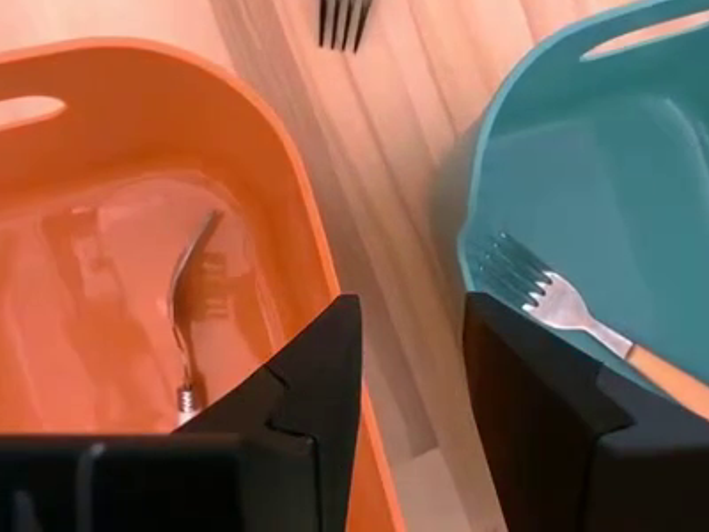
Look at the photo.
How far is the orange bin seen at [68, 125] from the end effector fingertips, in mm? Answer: About 144 mm.
